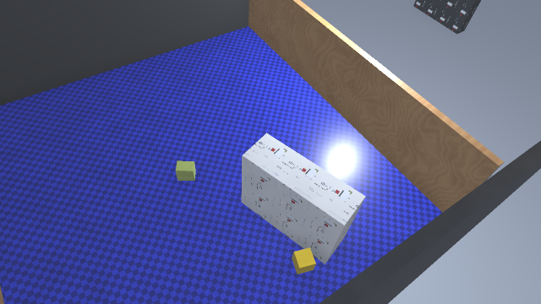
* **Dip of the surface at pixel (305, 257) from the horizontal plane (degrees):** 0
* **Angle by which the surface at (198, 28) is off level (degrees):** 90
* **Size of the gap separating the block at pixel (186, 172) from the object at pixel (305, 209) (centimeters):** 14
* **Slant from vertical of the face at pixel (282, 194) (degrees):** 0
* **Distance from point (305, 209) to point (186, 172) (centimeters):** 35
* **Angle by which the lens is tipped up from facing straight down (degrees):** 38
